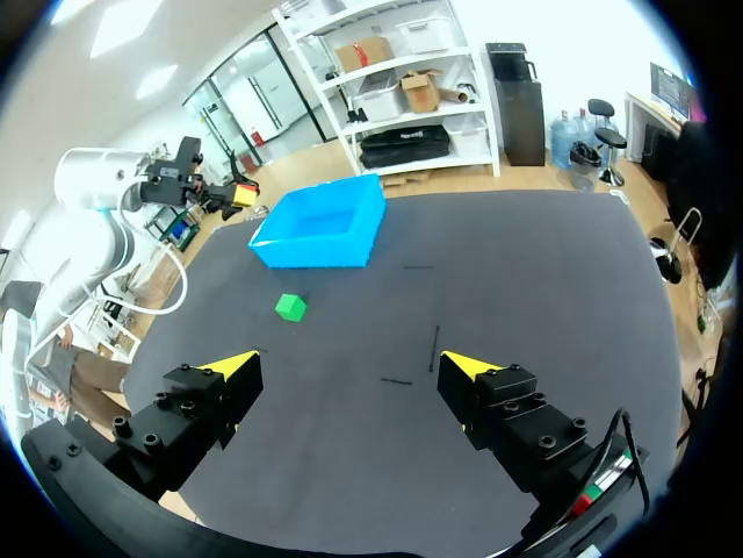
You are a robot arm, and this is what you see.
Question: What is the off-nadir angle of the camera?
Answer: 43 degrees.

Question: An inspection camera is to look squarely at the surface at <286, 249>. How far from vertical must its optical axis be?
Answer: 87 degrees.

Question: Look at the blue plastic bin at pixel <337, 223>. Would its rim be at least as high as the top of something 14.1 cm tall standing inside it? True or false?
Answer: False.

